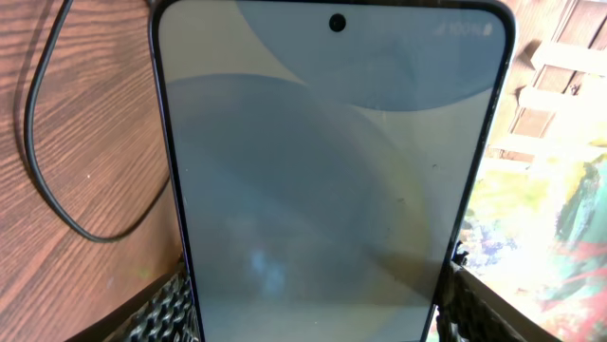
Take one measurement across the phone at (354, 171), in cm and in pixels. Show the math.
Real span ≈ 7.6 cm
Opposite edges: (171, 171), (475, 171)
Span in pixels = 475 − 171 = 304 px
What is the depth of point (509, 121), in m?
0.867
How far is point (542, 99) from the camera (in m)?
0.824
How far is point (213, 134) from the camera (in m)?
0.074
